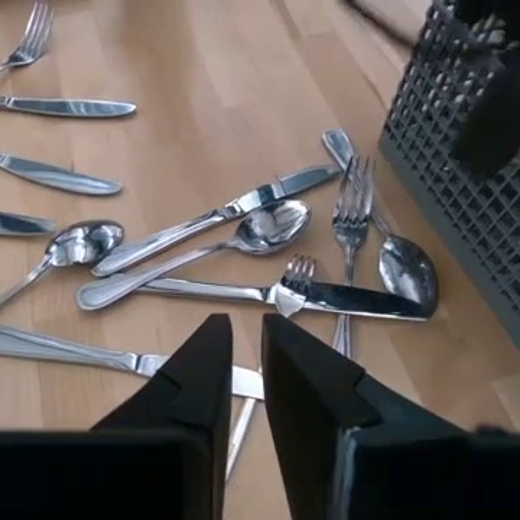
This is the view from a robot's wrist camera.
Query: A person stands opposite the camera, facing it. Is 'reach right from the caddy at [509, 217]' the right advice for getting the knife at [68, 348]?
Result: yes
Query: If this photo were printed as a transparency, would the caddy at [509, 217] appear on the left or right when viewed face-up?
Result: right
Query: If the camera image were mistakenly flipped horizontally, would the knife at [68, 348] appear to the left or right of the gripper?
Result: right
